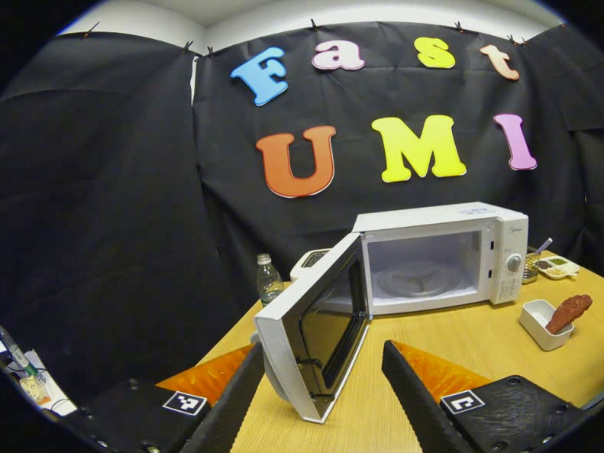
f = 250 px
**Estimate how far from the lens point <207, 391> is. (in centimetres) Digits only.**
7.8

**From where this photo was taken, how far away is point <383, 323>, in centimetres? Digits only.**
48.2

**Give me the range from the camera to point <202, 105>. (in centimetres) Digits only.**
85.5

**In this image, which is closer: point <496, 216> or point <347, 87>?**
point <496, 216>

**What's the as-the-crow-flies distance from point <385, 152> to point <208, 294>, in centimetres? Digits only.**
90.6

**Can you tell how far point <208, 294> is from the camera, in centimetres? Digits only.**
86.1

